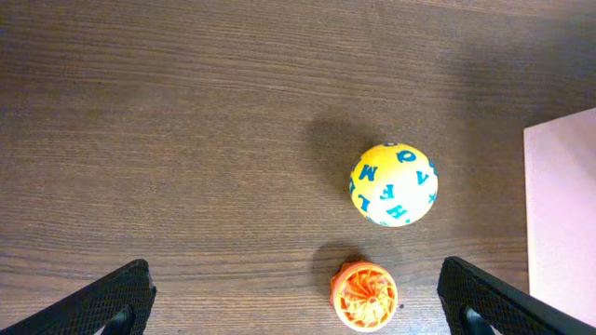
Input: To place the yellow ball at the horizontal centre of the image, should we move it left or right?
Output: left
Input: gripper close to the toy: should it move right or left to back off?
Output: left
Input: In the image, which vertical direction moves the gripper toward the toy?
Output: down
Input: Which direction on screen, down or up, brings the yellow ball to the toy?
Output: down
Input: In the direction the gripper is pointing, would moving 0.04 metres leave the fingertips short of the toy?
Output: yes
